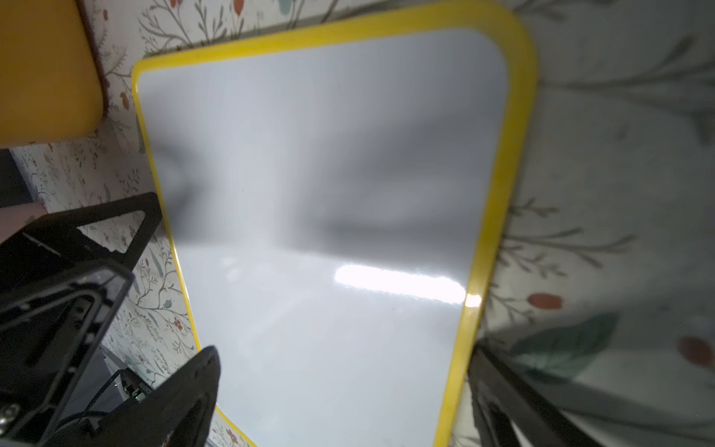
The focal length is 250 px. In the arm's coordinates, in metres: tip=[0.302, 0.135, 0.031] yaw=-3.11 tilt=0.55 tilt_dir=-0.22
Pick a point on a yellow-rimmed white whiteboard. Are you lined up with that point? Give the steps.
Yellow-rimmed white whiteboard: at (333, 142)
Going straight down, the gripper lands at: (374, 323)
Error right in the image ≈ -0.020 m
Error up in the image ≈ 0.074 m
Image right, in the arm's axes = (cos(yaw), sin(yaw)) = (cos(-3.11), sin(-3.11)) = (-1.000, -0.032)
Image up, in the arm's axes = (-sin(yaw), cos(yaw)) = (0.032, -1.000)
Move = error right × image right + error up × image up = -0.020 × (-1.000, -0.032) + 0.074 × (0.032, -1.000) = (0.022, -0.073) m
New position = tip + move = (0.302, 0.135) + (0.022, -0.073) = (0.324, 0.062) m
Distance to move = √(0.022² + (-0.073)²) = 0.076 m
Lined up (within 0.02 m)? 0.076 ≥ 0.02, so no
